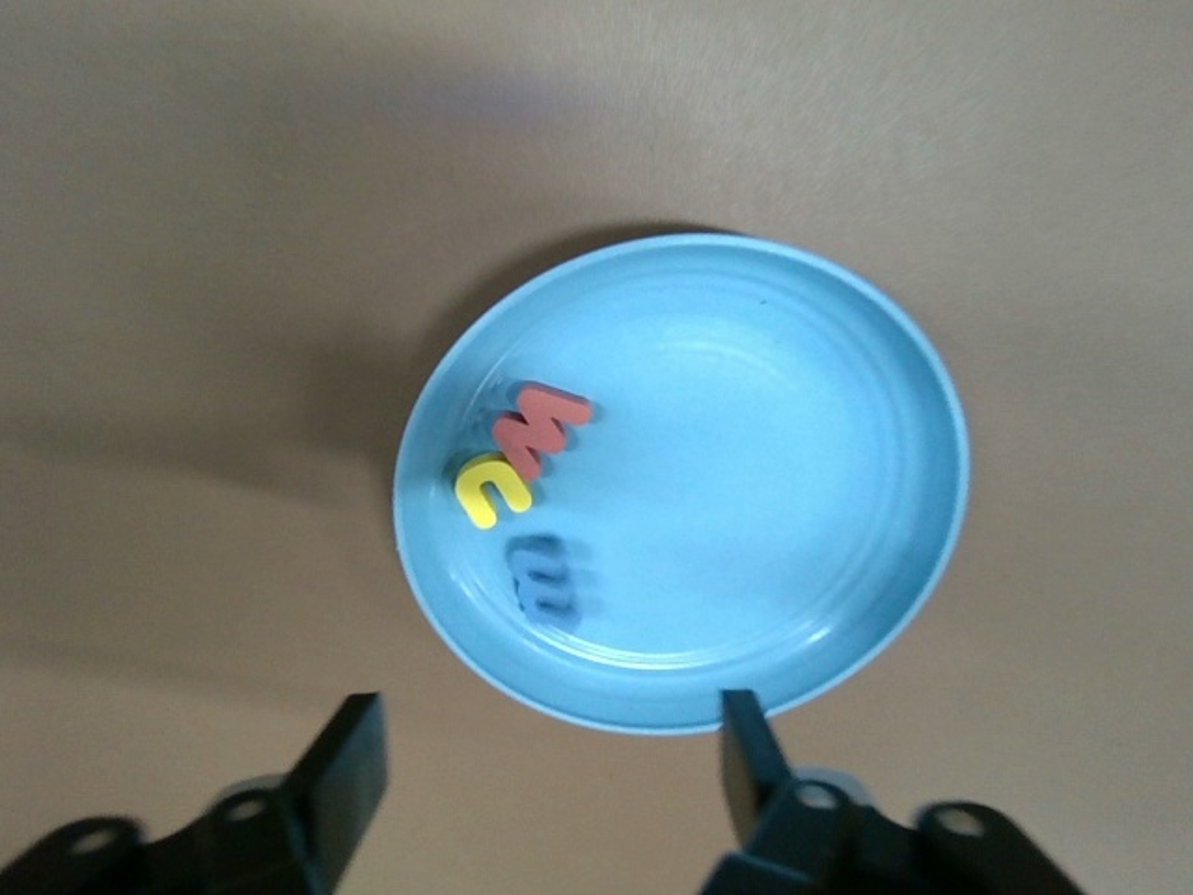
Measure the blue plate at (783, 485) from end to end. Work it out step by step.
True size ≈ 19.5 cm
Edge pixels: (394, 484), (968, 484)
Apparent size = 968 - 394 = 574 px
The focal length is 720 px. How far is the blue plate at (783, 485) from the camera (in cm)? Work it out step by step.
Depth = focal length * true size / apparent size = 720 * 19.5 / 574 = 24.5 cm
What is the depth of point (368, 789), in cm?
14.1
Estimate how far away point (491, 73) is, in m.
0.208
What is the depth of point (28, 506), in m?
0.261
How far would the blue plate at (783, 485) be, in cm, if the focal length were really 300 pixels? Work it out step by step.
Depth = focal length * true size / apparent size = 300 * 19.5 / 574 = 10.2 cm
